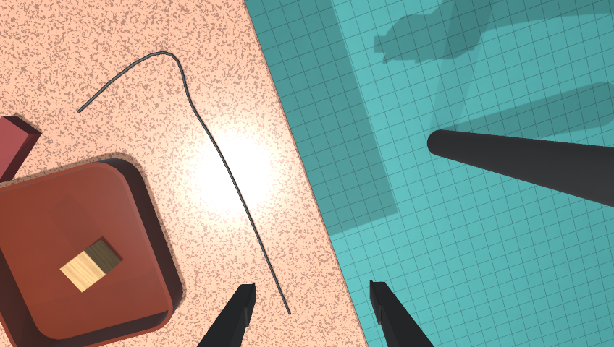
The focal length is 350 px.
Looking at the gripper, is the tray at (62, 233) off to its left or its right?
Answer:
left
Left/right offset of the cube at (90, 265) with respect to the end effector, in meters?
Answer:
0.230 meters to the left
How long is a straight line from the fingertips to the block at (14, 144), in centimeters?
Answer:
about 38.5 centimeters
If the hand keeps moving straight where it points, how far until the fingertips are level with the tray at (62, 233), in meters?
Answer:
about 0.248 meters
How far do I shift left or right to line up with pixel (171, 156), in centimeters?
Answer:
15.3 centimeters to the left
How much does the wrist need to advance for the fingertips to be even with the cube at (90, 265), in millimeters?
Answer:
about 215 millimeters
